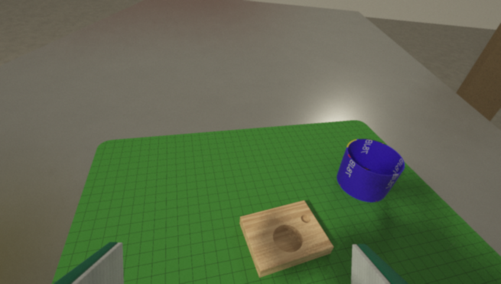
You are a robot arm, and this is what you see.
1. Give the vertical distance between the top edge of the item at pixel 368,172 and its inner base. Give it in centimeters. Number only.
3.8
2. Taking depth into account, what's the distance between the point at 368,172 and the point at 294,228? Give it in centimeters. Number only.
9.0
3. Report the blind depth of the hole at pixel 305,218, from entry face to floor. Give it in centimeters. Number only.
0.4
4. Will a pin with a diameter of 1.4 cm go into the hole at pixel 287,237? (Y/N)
Y
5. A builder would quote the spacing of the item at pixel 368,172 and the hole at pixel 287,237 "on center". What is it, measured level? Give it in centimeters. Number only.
12.2
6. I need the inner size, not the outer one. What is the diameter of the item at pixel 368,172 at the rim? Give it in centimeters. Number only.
5.4
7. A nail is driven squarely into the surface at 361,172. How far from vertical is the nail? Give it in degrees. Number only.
90
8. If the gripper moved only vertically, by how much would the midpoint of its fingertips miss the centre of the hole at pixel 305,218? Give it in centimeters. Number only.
11.0
